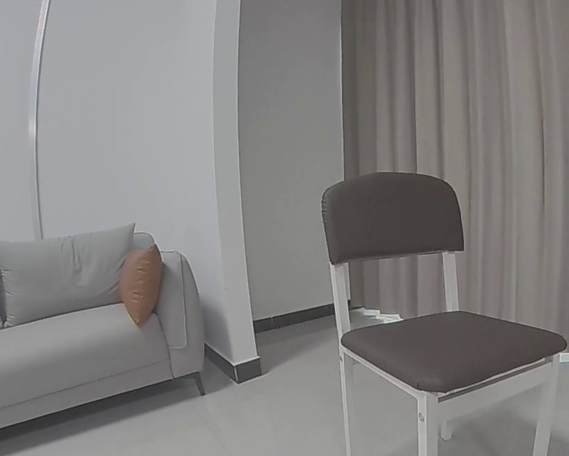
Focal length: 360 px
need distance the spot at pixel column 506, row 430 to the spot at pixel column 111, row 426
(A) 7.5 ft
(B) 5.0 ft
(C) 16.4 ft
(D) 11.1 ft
B
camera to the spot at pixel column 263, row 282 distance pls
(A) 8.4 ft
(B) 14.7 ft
A
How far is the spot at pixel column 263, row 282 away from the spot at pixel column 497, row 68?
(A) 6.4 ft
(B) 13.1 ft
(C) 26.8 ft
A
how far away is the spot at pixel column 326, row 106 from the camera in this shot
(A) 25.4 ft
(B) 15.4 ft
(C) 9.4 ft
C
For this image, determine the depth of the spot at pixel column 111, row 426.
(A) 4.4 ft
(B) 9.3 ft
A
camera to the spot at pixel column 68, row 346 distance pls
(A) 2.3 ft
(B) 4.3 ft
B
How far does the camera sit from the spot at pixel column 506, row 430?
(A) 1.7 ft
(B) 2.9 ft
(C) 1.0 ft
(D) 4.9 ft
B
